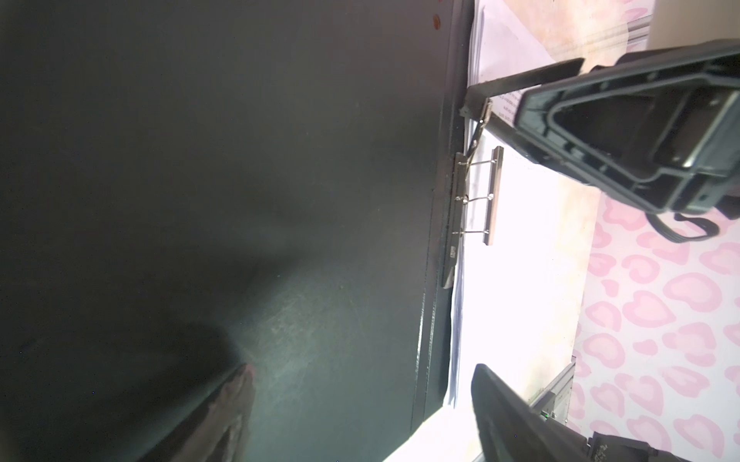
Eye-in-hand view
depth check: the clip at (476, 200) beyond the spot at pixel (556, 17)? No
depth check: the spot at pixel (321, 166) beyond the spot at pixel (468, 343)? No
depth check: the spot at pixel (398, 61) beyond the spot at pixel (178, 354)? Yes
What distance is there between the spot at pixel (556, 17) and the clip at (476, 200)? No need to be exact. 26 cm
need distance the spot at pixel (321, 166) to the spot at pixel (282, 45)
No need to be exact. 5 cm
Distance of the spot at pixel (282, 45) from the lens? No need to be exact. 10 cm
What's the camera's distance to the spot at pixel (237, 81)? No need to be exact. 9 cm
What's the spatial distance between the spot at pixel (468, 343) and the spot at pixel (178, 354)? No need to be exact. 22 cm
